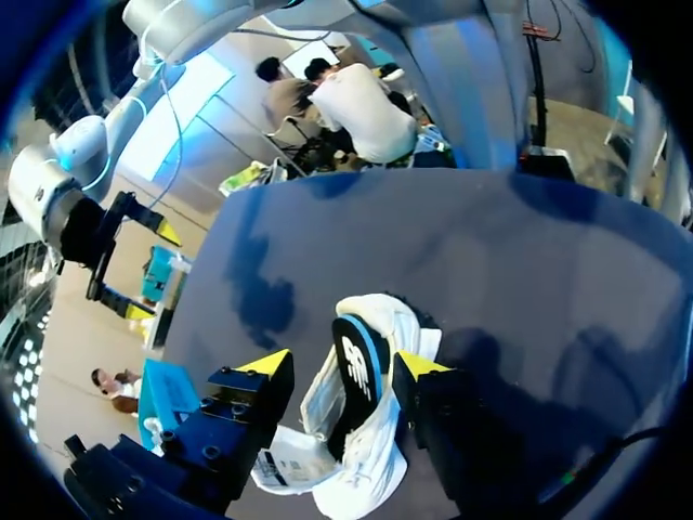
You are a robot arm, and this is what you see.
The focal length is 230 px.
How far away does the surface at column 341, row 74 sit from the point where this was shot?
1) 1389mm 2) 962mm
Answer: 2
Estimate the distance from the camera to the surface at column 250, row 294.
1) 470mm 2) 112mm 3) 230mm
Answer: 1
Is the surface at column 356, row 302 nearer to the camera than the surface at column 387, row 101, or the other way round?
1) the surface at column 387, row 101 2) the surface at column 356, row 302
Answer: 2
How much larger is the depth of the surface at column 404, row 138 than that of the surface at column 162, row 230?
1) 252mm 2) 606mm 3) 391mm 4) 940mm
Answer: 4
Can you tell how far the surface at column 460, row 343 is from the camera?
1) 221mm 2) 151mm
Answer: 1
